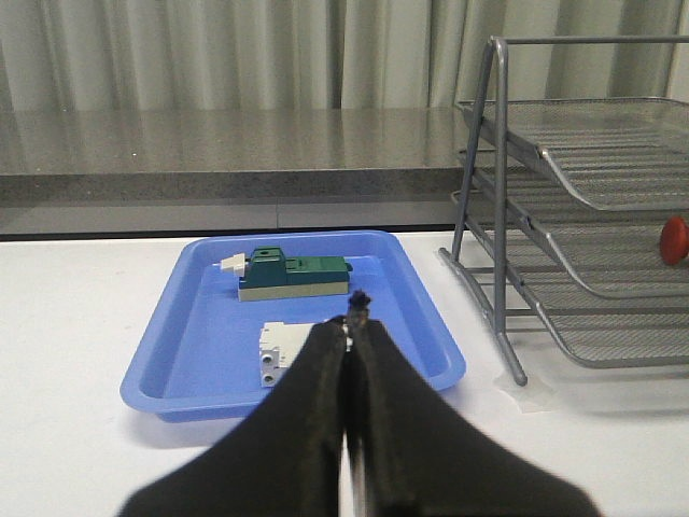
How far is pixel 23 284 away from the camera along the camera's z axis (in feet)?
2.039

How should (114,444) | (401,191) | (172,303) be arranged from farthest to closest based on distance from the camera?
(401,191)
(172,303)
(114,444)

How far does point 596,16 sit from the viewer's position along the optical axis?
124.0 centimetres

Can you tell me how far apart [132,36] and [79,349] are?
2.970 feet

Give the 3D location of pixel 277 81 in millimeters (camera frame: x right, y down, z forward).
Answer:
(-160, -360, 1242)

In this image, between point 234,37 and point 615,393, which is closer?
point 615,393

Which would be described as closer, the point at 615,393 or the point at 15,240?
the point at 615,393

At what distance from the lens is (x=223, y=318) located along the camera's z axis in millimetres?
539

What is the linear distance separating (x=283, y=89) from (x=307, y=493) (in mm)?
1267

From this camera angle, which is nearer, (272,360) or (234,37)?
(272,360)

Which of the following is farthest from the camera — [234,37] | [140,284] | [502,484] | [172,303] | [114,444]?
[234,37]

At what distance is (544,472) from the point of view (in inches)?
2.51

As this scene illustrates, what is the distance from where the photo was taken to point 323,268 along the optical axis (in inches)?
22.82

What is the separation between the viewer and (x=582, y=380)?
0.443 meters

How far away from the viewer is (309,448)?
0.229 ft

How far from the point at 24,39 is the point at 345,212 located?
95.7cm

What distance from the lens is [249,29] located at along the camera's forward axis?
1.204 m

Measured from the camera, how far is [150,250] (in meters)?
0.711

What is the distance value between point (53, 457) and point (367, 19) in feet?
3.572

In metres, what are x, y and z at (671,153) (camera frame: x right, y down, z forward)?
(0.312, -0.078, 0.510)

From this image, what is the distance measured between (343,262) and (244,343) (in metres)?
0.153

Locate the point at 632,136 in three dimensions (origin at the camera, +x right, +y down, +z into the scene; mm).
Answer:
(316, -108, 587)

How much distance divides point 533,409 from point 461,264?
22.8cm
